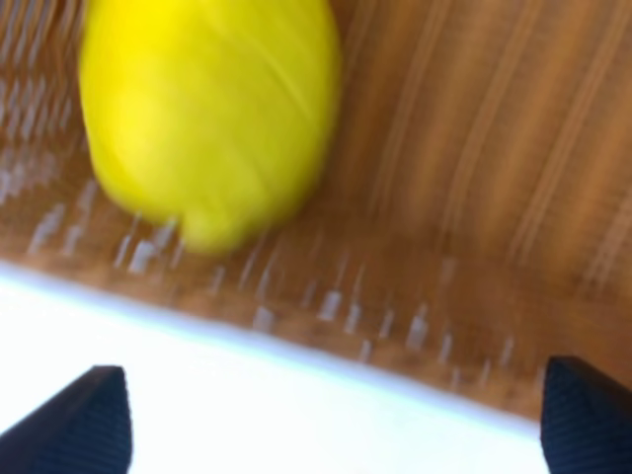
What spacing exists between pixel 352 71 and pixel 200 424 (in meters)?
0.147

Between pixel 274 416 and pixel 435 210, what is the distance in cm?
10.3

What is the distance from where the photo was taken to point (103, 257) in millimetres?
150

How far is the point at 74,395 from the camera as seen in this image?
0.336ft

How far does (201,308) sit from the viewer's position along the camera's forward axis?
0.151 metres

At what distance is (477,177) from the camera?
199 millimetres

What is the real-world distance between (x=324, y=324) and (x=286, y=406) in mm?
94

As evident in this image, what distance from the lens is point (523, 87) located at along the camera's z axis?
192 mm

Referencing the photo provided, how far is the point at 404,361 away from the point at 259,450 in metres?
0.111

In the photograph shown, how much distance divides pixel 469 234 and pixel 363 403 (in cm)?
7.9

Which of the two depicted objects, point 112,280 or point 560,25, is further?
point 560,25

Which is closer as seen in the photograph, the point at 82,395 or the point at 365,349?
the point at 82,395

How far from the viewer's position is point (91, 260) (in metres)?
0.150

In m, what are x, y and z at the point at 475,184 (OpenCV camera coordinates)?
(0.054, -0.019, 0.200)

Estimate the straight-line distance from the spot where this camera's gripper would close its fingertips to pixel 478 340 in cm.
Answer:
5.9

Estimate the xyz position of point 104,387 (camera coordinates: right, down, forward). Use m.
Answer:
(-0.038, 0.026, 0.108)

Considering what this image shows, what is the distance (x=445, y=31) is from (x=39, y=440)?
161mm

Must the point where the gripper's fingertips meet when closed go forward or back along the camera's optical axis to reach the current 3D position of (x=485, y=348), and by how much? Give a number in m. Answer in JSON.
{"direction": "forward", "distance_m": 0.041}

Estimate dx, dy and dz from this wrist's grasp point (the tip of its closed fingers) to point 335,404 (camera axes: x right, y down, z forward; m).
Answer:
(0.004, 0.033, 0.114)

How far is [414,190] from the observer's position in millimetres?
202

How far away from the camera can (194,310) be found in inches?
5.95

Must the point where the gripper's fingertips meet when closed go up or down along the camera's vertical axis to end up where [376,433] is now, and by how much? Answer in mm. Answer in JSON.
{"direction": "down", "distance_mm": 45}

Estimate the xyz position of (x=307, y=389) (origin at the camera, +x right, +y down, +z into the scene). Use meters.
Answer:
(-0.003, 0.058, 0.233)

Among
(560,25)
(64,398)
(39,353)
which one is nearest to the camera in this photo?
(64,398)

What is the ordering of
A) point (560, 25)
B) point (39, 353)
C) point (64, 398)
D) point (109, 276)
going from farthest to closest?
point (39, 353), point (560, 25), point (109, 276), point (64, 398)

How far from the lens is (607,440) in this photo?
95 millimetres

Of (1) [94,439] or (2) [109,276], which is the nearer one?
(1) [94,439]
